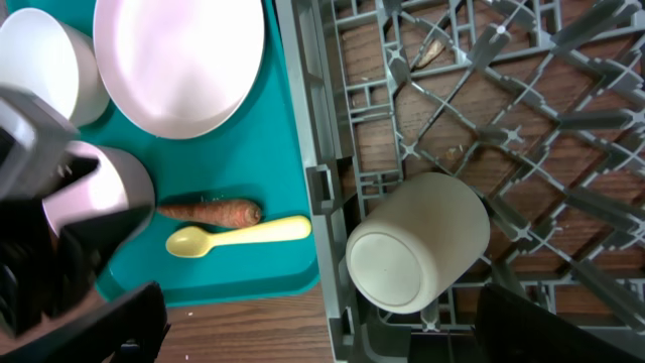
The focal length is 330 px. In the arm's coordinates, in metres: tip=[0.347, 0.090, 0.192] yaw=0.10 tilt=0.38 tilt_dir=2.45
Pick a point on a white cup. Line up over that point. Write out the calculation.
White cup: at (417, 242)
Where the gripper would land: (366, 215)
Offset right in the picture ≈ 0.028 m
Offset up in the picture ≈ -0.008 m
Picture right, in the arm's axes = (cos(yaw), sin(yaw)) = (cos(0.10), sin(0.10)) = (0.995, 0.100)
Picture up, in the arm's axes = (-sin(yaw), cos(yaw)) = (-0.100, 0.995)
Move = offset right * picture right + offset up * picture up = 0.028 * (0.995, 0.100) + (-0.008) * (-0.100, 0.995) = (0.029, -0.005) m
New position = tip + move = (0.347, 0.090) + (0.029, -0.005) = (0.376, 0.085) m
Distance to move = sqrt(0.029^2 + (-0.005)^2) = 0.029 m
Lined up before moving (within 0.02 m)? 0.029 >= 0.02, so no
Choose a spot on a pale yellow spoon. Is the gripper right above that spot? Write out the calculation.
Pale yellow spoon: at (191, 241)
Where the gripper would land: (366, 215)
Offset right in the picture ≈ -0.189 m
Offset up in the picture ≈ -0.065 m
Picture right, in the arm's axes = (cos(yaw), sin(yaw)) = (cos(0.10), sin(0.10)) = (0.995, 0.100)
Picture up, in the arm's axes = (-sin(yaw), cos(yaw)) = (-0.100, 0.995)
Move = offset right * picture right + offset up * picture up = -0.189 * (0.995, 0.100) + (-0.065) * (-0.100, 0.995) = (-0.182, -0.084) m
New position = tip + move = (0.347, 0.090) + (-0.182, -0.084) = (0.165, 0.006) m
Distance to move = sqrt((-0.182)^2 + (-0.084)^2) = 0.200 m
Lined up (within 0.02 m)? 0.200 >= 0.02, so no
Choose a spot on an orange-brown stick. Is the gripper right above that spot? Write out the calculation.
Orange-brown stick: at (236, 213)
Where the gripper would land: (366, 215)
Offset right in the picture ≈ -0.128 m
Offset up in the picture ≈ -0.027 m
Picture right, in the arm's axes = (cos(yaw), sin(yaw)) = (cos(0.10), sin(0.10)) = (0.995, 0.100)
Picture up, in the arm's axes = (-sin(yaw), cos(yaw)) = (-0.100, 0.995)
Move = offset right * picture right + offset up * picture up = -0.128 * (0.995, 0.100) + (-0.027) * (-0.100, 0.995) = (-0.125, -0.040) m
New position = tip + move = (0.347, 0.090) + (-0.125, -0.040) = (0.222, 0.050) m
Distance to move = sqrt((-0.125)^2 + (-0.040)^2) = 0.131 m
Lined up (within 0.02 m)? 0.131 >= 0.02, so no
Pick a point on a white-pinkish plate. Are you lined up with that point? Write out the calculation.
White-pinkish plate: at (179, 46)
Where the gripper would land: (366, 215)
Offset right in the picture ≈ -0.198 m
Offset up in the picture ≈ 0.127 m
Picture right, in the arm's axes = (cos(yaw), sin(yaw)) = (cos(0.10), sin(0.10)) = (0.995, 0.100)
Picture up, in the arm's axes = (-sin(yaw), cos(yaw)) = (-0.100, 0.995)
Move = offset right * picture right + offset up * picture up = -0.198 * (0.995, 0.100) + 0.127 * (-0.100, 0.995) = (-0.210, 0.107) m
New position = tip + move = (0.347, 0.090) + (-0.210, 0.107) = (0.137, 0.197) m
Distance to move = sqrt((-0.210)^2 + 0.107^2) = 0.236 m
Lined up (within 0.02 m)? 0.236 >= 0.02, so no
